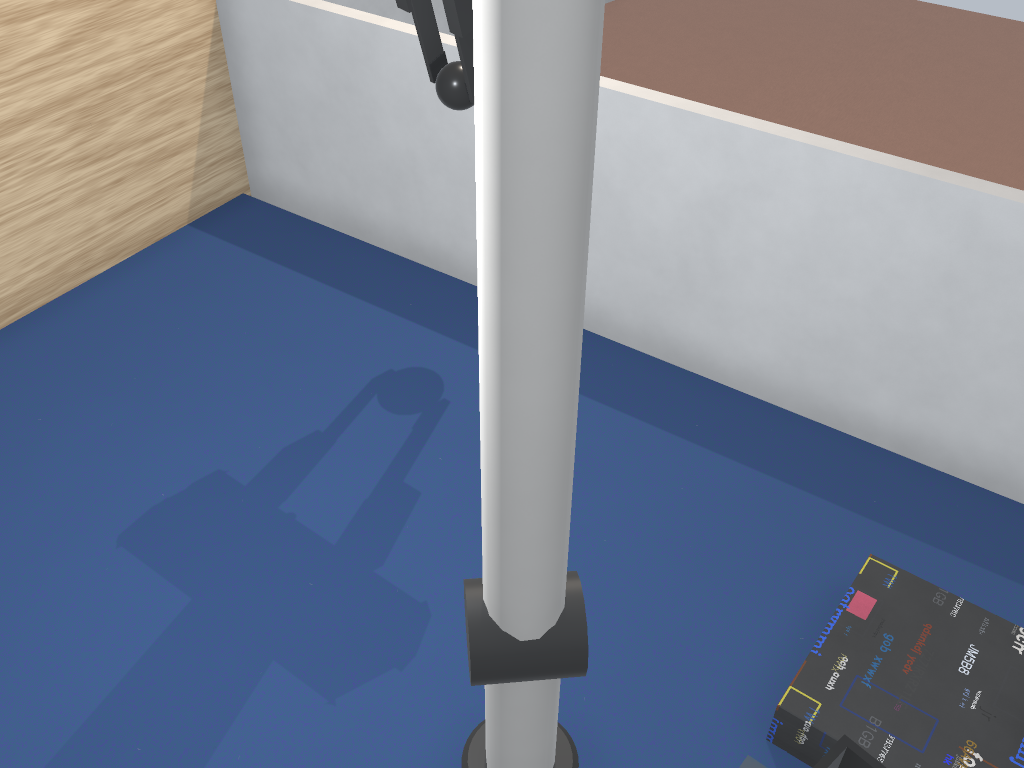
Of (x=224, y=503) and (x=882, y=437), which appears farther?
(x=882, y=437)

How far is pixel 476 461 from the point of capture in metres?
0.88

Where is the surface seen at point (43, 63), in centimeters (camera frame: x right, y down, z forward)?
(-45.0, -30.8, 95.4)

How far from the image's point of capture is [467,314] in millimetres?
1049

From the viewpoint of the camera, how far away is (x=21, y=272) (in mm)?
1018

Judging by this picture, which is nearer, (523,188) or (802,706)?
(523,188)

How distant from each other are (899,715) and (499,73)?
1.699 feet

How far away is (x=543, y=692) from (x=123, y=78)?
80.8 centimetres

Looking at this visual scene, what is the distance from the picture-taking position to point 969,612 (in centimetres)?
70.7

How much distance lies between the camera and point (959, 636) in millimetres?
692

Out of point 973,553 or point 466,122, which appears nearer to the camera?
point 973,553

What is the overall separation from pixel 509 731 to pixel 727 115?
21.23 inches

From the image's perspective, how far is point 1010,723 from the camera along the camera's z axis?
0.64 metres

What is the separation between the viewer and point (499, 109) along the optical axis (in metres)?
0.33

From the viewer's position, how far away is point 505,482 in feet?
1.45

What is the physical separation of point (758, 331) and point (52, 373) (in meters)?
0.68

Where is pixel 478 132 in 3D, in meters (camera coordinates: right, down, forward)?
(-0.012, -0.088, 0.348)
